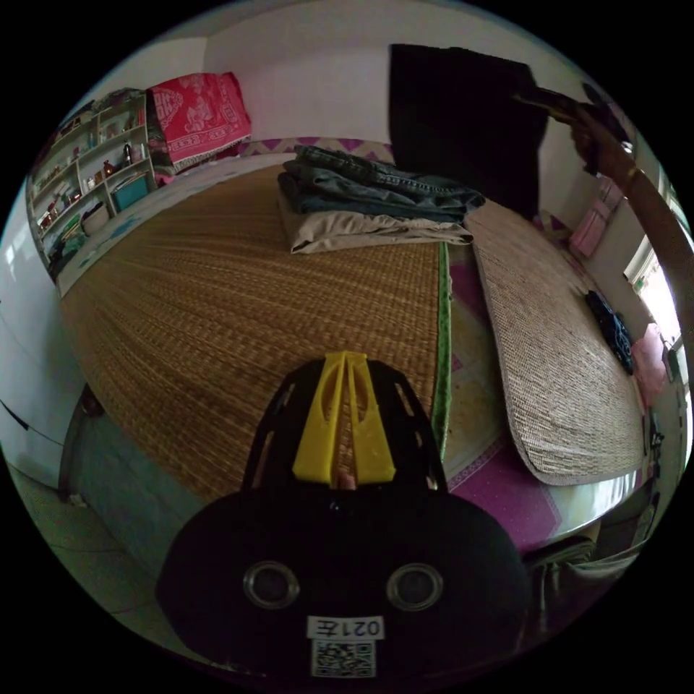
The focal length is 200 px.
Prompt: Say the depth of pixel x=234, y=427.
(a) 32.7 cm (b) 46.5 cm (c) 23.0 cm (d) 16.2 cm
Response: d

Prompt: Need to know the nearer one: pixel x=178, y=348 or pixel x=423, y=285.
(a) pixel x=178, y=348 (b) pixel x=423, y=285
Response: a

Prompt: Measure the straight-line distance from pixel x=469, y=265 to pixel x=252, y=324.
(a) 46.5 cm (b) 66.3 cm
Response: a

